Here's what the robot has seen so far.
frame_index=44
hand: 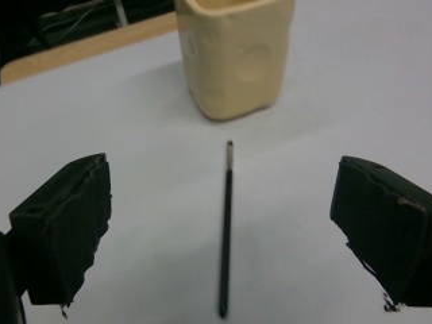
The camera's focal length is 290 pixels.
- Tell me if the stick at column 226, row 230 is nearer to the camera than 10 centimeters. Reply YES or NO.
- NO
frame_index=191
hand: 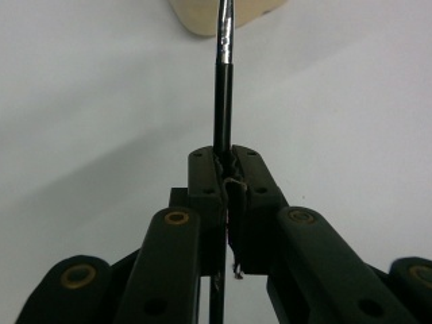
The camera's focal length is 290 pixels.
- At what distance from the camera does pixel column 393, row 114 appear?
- It's roughly 21.4 centimeters from the lens.
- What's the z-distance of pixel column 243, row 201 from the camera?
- Around 8.2 centimeters.
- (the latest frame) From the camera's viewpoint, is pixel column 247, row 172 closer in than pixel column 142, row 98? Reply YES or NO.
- YES
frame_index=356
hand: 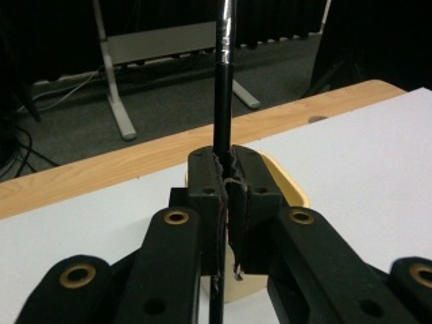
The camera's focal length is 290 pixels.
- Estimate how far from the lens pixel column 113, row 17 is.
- It's about 173.9 centimeters away.
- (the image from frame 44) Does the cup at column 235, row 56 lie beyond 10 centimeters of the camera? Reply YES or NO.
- YES
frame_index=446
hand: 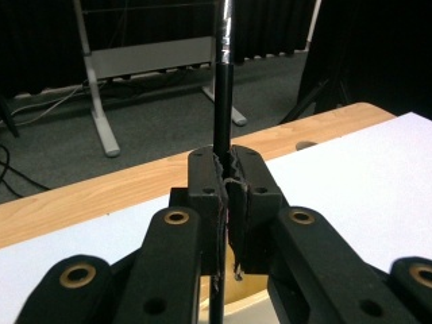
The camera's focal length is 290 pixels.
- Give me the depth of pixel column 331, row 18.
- It's 134.2 centimeters away.
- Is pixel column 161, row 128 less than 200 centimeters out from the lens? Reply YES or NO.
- YES
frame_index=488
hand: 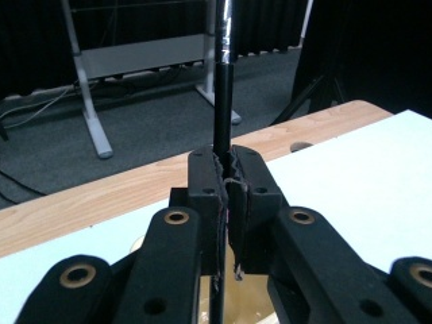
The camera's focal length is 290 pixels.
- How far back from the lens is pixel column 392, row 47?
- I'd say 116.1 centimeters.
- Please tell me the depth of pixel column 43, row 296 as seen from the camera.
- Roughly 5.0 centimeters.
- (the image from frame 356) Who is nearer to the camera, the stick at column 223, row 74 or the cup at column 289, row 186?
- Looks like the stick.
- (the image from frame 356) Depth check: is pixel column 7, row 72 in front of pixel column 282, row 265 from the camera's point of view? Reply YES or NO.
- NO
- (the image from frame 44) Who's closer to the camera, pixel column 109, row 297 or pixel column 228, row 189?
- pixel column 109, row 297
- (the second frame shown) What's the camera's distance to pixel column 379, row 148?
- Around 21.0 centimeters.
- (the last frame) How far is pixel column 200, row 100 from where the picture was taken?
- About 193.2 centimeters.
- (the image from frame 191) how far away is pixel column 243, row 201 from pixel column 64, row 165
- My estimate is 15.0 centimeters.
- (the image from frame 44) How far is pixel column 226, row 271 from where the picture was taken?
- Looks like 20.8 centimeters.
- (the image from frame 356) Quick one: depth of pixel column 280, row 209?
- Around 7.9 centimeters.
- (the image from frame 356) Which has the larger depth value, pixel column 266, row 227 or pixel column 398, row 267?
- It's pixel column 266, row 227.
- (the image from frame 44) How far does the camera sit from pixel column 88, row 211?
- Its depth is about 7.9 centimeters.
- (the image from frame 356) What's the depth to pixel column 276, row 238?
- It's about 7.6 centimeters away.
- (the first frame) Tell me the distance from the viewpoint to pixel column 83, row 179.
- I'd estimate 8.0 centimeters.
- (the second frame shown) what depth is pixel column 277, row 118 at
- 20.4 centimeters or so.
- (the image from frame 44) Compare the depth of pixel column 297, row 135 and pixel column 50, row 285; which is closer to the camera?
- Should be pixel column 50, row 285.
